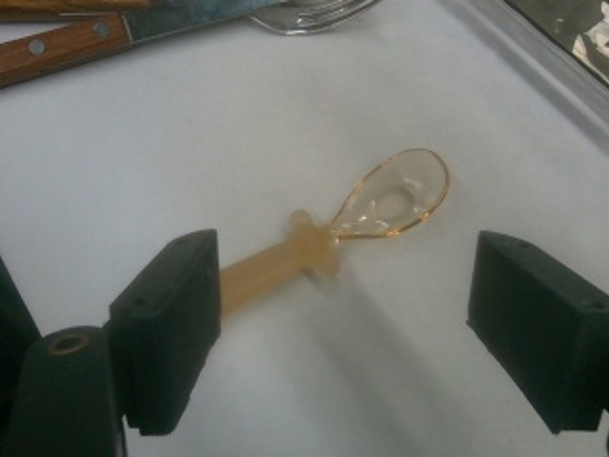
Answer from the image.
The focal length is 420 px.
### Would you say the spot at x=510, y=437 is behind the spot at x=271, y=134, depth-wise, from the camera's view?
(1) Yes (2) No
(2) No

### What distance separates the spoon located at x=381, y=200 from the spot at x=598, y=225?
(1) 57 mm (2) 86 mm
(2) 86 mm

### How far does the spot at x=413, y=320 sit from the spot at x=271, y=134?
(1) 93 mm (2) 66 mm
(1) 93 mm

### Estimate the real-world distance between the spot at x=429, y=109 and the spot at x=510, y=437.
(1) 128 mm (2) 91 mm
(1) 128 mm

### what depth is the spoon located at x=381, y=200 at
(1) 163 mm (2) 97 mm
(1) 163 mm

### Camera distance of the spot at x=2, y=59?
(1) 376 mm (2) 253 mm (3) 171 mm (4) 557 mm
(3) 171 mm

